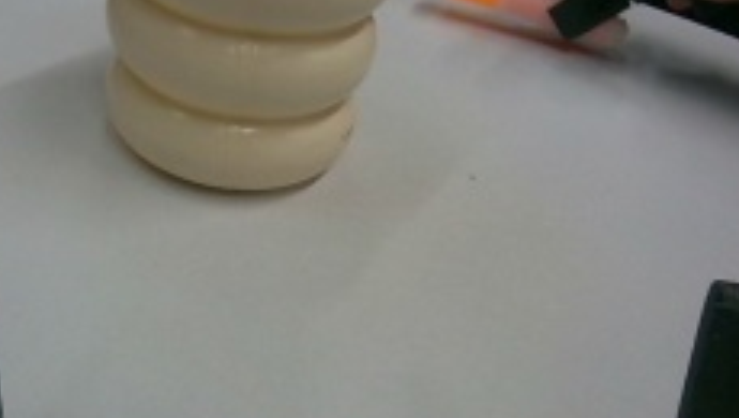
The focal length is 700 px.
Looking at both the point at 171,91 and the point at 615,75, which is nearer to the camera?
the point at 171,91

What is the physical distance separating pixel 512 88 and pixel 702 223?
0.403ft

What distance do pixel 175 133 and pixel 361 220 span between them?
80 mm

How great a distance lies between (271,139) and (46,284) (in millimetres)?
95

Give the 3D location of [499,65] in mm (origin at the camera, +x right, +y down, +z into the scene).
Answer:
(73, -82, 429)

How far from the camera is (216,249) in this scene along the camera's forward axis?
0.802 ft

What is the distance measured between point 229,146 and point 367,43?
6.3 cm

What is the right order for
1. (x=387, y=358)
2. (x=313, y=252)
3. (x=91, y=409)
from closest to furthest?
1. (x=91, y=409)
2. (x=387, y=358)
3. (x=313, y=252)

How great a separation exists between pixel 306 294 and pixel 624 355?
0.377 feet

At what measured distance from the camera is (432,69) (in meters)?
0.41

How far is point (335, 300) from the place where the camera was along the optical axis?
0.24 m

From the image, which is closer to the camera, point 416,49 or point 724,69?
point 416,49

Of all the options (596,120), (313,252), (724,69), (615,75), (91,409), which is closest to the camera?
(91,409)

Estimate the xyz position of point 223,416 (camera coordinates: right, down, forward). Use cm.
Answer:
(-4.2, 5.9, 19.0)

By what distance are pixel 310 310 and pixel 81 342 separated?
0.07m

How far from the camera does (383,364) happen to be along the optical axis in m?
0.22

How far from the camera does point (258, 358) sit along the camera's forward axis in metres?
0.21

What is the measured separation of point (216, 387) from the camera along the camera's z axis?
19.8cm

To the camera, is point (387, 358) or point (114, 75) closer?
point (387, 358)

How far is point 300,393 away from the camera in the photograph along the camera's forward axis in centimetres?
20.4

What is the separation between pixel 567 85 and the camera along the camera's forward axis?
430 mm

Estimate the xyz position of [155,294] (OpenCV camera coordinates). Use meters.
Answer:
(-0.070, 0.028, 0.220)

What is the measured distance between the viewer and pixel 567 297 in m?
0.27
